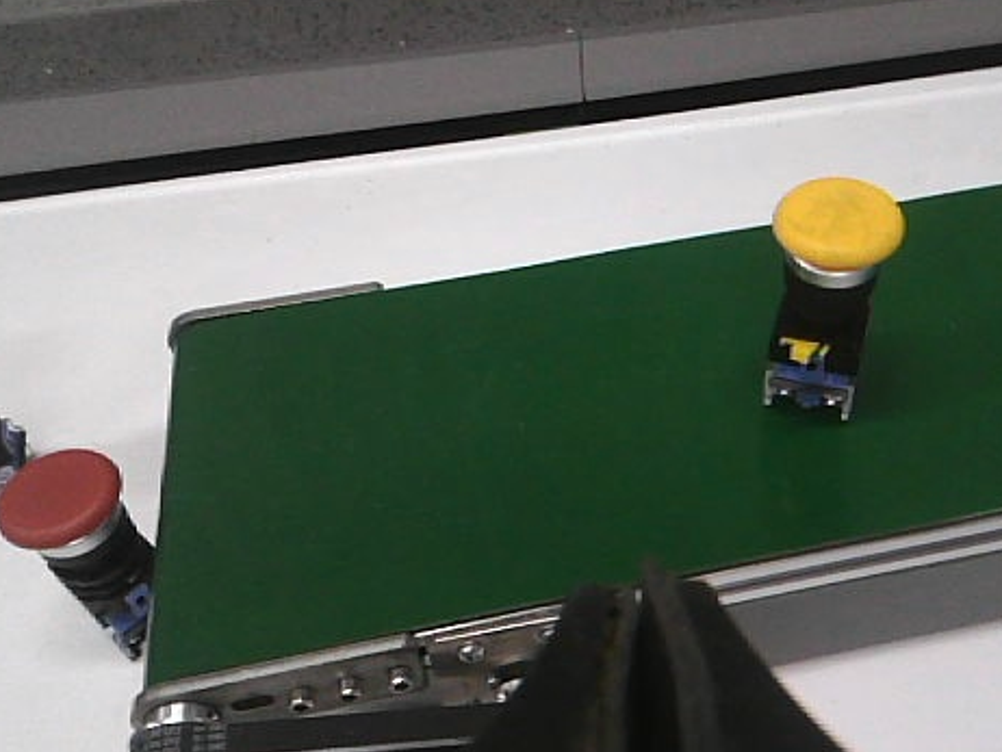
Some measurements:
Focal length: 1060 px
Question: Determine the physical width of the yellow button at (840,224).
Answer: 3.7 centimetres

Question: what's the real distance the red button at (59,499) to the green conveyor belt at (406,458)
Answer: 10.9 centimetres

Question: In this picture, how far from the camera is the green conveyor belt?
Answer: 35.4 centimetres

